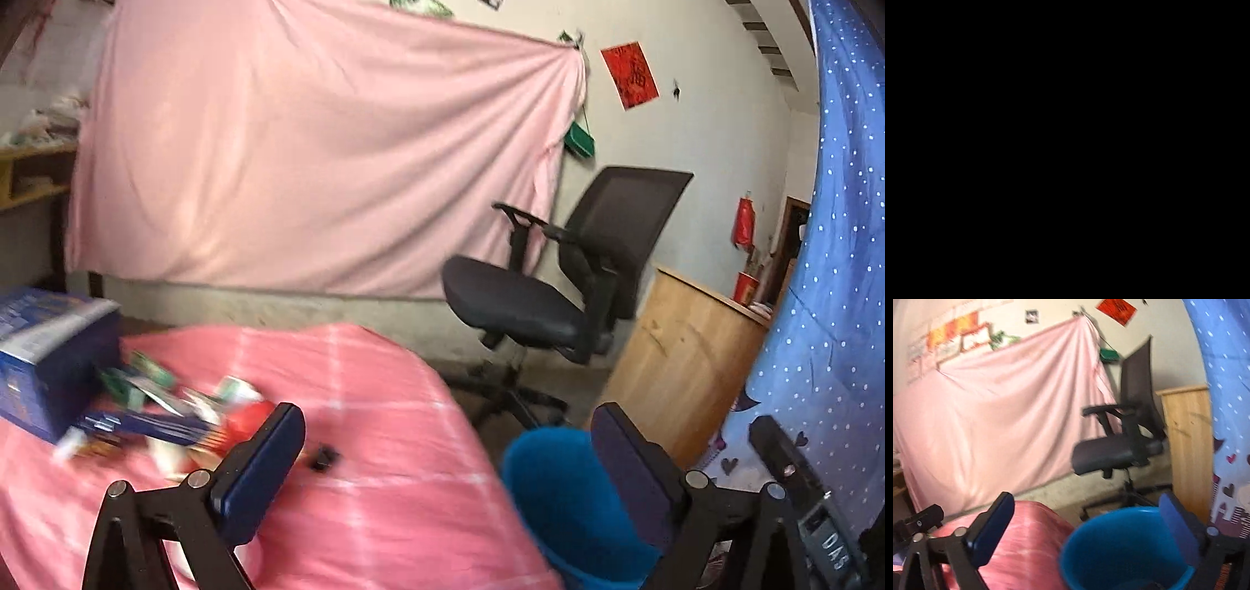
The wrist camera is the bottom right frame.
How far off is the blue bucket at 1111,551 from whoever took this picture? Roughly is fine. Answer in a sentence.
Its depth is about 36 centimeters.
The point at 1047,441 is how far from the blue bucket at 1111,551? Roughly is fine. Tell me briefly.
Approximately 93 centimeters.
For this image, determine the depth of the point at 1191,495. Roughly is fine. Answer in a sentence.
Its depth is about 58 centimeters.
